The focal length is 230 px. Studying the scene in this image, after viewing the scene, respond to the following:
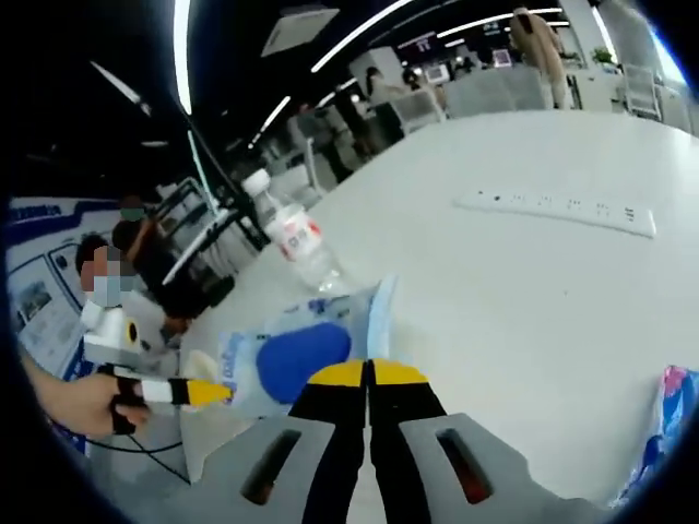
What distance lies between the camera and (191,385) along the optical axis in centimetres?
14.7

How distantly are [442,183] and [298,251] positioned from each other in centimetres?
27.4

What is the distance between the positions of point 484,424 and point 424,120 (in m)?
2.575

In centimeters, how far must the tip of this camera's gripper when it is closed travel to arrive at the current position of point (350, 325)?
6.6

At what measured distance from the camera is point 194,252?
19.45 inches

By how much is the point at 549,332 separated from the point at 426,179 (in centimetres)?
36.7

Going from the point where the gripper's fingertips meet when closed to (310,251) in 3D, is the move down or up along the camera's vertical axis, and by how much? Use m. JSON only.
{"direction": "up", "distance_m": 0.058}

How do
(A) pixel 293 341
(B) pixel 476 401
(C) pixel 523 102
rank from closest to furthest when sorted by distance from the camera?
(B) pixel 476 401
(A) pixel 293 341
(C) pixel 523 102

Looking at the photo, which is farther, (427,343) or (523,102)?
(523,102)

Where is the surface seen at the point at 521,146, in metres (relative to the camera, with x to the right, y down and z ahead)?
(0.322, -0.218, 0.351)

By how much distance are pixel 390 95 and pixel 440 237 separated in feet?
10.258

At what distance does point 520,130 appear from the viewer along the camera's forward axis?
1.356 feet

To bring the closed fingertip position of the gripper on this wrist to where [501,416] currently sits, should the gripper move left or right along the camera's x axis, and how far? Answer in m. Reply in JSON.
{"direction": "right", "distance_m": 0.081}

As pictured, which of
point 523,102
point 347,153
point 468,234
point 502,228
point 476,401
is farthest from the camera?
point 347,153

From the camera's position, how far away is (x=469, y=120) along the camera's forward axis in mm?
656

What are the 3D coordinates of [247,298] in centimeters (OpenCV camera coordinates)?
(-23.2, 9.0, 41.7)

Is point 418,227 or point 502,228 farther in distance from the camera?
point 418,227

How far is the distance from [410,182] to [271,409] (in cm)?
44.5

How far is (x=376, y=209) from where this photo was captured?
43.2 cm

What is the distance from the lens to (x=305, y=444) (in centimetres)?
4.4

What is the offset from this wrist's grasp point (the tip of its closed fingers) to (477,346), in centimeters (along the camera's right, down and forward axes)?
(7.9, 1.7, 2.7)

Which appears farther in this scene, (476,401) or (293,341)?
(293,341)

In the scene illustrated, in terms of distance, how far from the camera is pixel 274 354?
0.203 metres

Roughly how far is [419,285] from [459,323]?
67 millimetres

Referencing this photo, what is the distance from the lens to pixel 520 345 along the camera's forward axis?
0.443 feet

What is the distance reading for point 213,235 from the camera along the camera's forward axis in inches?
20.29

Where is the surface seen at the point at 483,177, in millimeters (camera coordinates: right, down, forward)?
(200, -127, 333)
